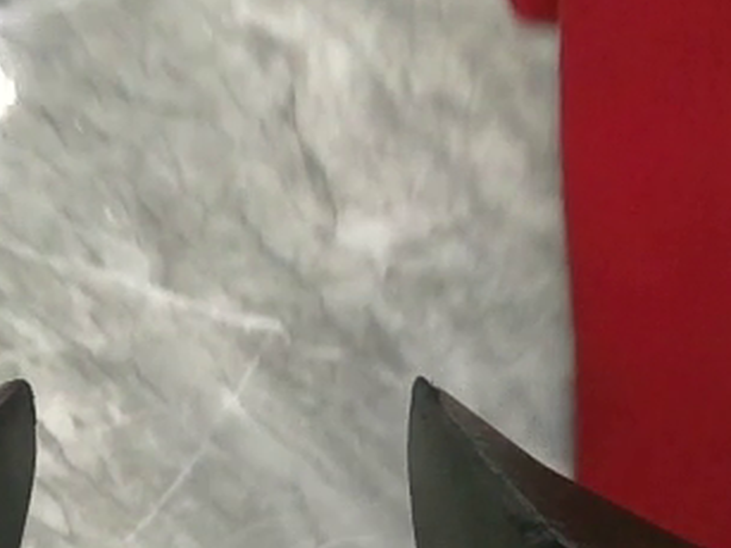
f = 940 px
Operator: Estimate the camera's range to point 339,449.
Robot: 22.1 centimetres, roughly.
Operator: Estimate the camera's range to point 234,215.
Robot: 20.8 centimetres, roughly.
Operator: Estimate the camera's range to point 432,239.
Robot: 21.0 centimetres, roughly.
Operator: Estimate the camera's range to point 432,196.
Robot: 20.7 centimetres, roughly.
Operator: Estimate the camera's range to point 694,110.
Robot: 19.6 centimetres, roughly.
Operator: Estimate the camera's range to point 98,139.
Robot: 20.3 centimetres, roughly.
